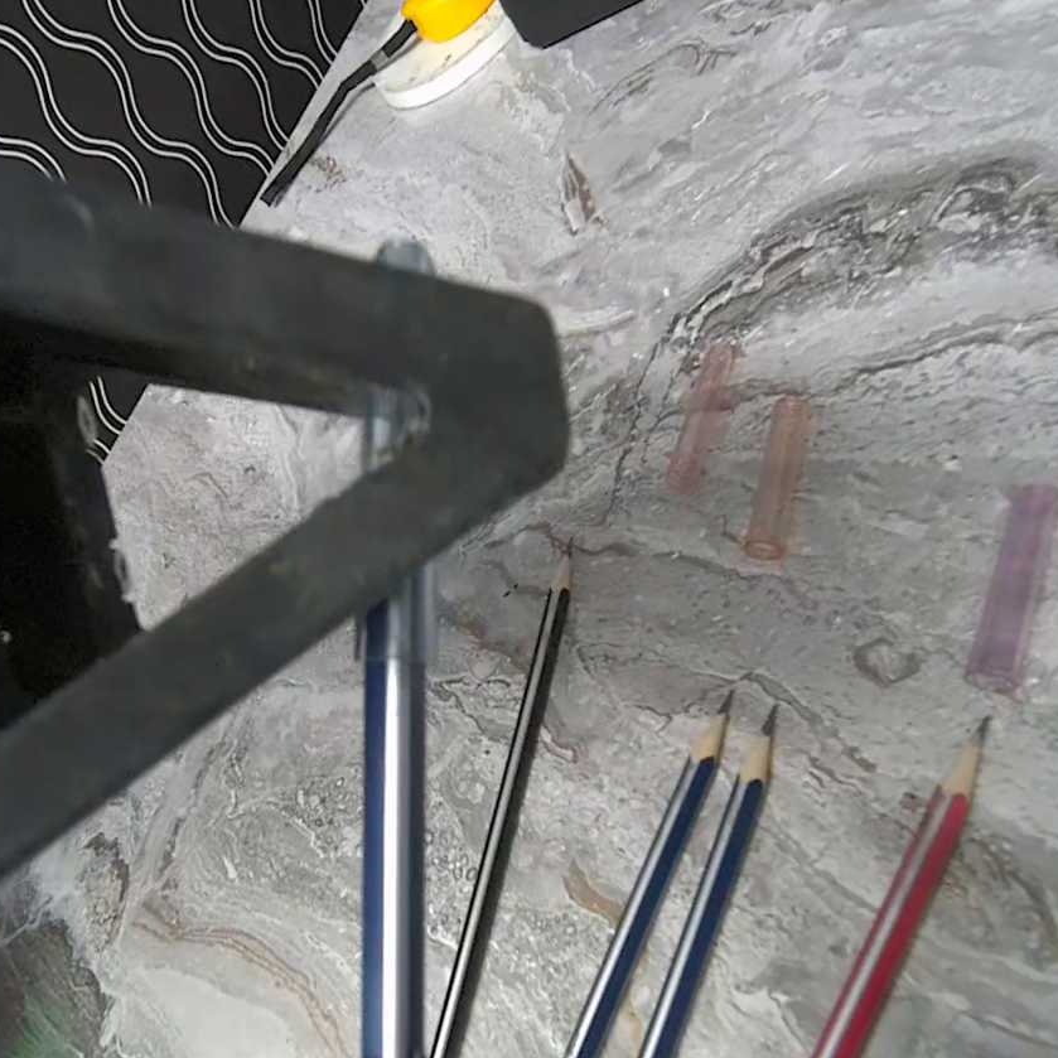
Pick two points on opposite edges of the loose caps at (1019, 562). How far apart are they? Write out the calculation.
Real size ≈ 5.2 cm
Edges: (989, 689), (1038, 484)
Apparent size = √((1038 - 989)² + (689 - 484)²) = 211 px
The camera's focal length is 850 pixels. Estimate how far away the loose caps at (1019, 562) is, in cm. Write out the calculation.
Distance = focal length × real size / apparent size = 850 × 5.2 / 211 = 20.9 cm
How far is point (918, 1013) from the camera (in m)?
0.175
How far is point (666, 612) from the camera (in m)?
0.251
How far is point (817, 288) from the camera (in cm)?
26.8
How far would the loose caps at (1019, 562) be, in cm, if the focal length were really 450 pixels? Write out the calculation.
Distance = focal length × real size / apparent size = 450 × 5.2 / 211 = 11.1 cm
